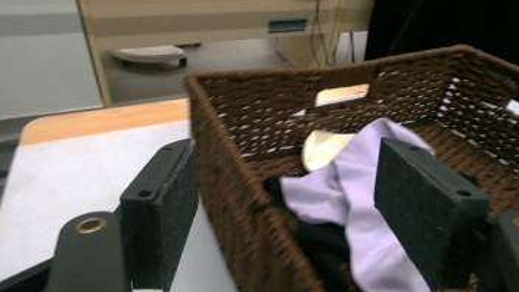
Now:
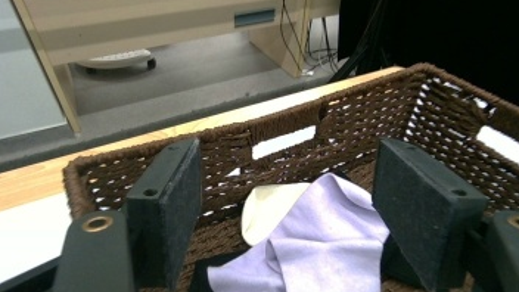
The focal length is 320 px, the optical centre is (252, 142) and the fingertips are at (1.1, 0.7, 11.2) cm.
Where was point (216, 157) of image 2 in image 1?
[289, 94]
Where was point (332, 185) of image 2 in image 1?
[384, 128]
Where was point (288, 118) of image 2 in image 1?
[349, 72]
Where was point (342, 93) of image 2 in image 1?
[394, 59]
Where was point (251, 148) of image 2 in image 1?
[317, 93]
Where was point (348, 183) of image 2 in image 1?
[398, 127]
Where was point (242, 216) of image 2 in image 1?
[303, 150]
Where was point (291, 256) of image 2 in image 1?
[349, 175]
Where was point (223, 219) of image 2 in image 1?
[282, 156]
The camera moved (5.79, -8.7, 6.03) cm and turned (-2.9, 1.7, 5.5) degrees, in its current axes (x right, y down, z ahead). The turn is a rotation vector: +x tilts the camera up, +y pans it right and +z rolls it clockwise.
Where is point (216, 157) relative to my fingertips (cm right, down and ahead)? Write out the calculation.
Same point in image 1: (289, 94)
Lens distortion: small
Corrected for the turn = (289, 94) rotated by (2.9, -1.7, -5.5) degrees = (274, 75)
Parallax in y = 75 - 157 = -82 px
Pixels from centre = 75 - 142 = -67 px
Depth = (focal length · move down - pixels from centre · move ahead) / parallax = (320 · (-8.7) - (-67) · 6.03) / (-82) = (-2784 - (-404.01)) / (-82) = -2379.99 / (-82) = 29.0 cm
Right of the camera = (x - centre x) · depth / focal length = (216 - 252) · 29.0 / 320 = -3.3 cm
Down from the camera = (y - centre y) · depth / focal length = (157 - 142) · 29.0 / 320 = 1.4 cm
From the fingertips = (right, down, depth) - fingertips = (-3.3, 1.4, 29.0) - (1.1, 0.7, 11.2) = (-4.4, 0.7, 17.8) cm
Between the fingers? no
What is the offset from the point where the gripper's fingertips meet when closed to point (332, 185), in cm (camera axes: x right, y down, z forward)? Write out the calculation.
Same point in image 1: (384, 128)
Lens distortion: small
Corrected for the turn = (384, 128) rotated by (2.9, -1.7, -5.5) degrees = (371, 100)
Parallax in y = 100 - 185 = -85 px
Pixels from centre = 100 - 142 = -42 px
Depth = (focal length · move down - pixels from centre · move ahead) / parallax = (320 · (-8.7) - (-42) · 6.03) / (-85) = (-2784 - (-253.26)) / (-85) = -2530.74 / (-85) = 29.8 cm
Right of the camera = (x - centre x) · depth / focal length = (332 - 252) · 29.8 / 320 = 7.5 cm
Down from the camera = (y - centre y) · depth / focal length = (185 - 142) · 29.8 / 320 = 4.0 cm
From the fingertips = (right, down, depth) - fingertips = (7.5, 4.0, 29.8) - (1.1, 0.7, 11.2) = (6.4, 3.3, 18.6) cm
Between the fingers? no
